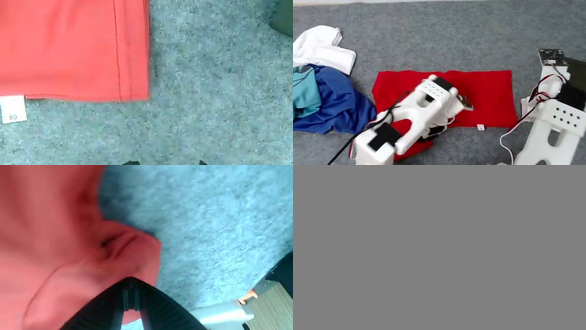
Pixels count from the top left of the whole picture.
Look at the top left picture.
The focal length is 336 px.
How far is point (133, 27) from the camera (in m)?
0.20
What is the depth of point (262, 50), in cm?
21.5
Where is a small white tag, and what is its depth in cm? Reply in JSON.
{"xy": [12, 107], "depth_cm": 21.9}
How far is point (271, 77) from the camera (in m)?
0.22
